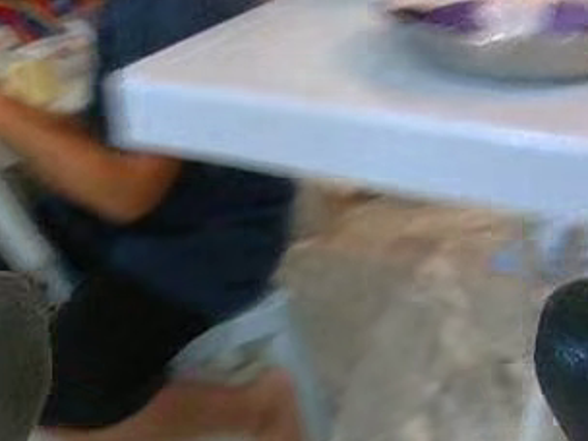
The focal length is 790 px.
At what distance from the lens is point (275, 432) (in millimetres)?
1134

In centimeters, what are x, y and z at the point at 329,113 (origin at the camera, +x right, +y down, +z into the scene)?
(2.0, -5.9, 44.8)

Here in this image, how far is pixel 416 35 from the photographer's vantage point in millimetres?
466

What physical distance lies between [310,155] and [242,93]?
0.192ft

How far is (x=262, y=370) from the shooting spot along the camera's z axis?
1.11m

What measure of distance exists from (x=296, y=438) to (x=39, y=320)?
3.629 ft

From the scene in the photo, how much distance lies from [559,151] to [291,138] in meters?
0.15

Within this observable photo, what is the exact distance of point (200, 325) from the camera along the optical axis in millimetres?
993

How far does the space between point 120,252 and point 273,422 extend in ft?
1.12

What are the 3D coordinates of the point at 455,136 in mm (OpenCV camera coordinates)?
(82, -42, 413)

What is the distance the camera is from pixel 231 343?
1031 mm

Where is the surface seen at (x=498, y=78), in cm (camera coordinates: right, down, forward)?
(11.7, -8.1, 47.0)

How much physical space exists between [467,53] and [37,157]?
0.58 m

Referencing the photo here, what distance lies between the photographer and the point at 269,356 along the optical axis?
1108 mm

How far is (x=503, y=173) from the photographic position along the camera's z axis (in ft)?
1.33

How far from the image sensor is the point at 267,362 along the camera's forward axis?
3.649 ft

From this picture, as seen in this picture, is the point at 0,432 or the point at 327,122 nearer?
the point at 0,432

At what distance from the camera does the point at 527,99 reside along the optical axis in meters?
0.44

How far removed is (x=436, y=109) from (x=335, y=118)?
0.06m
